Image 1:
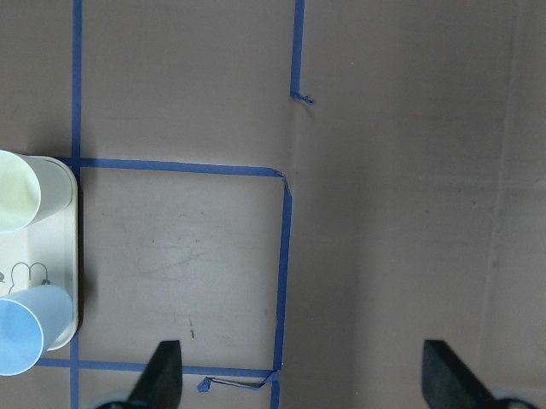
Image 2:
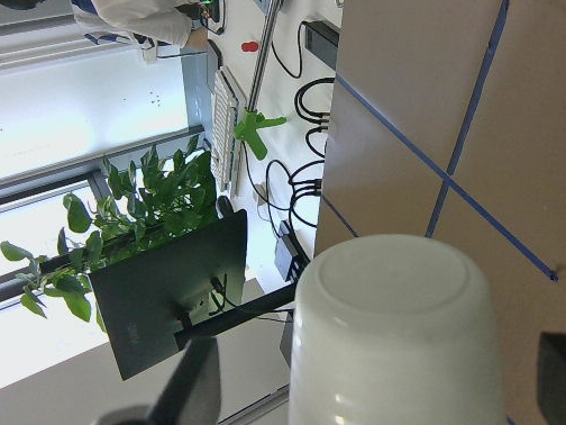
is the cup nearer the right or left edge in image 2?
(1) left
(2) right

2

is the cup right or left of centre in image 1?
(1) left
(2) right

1

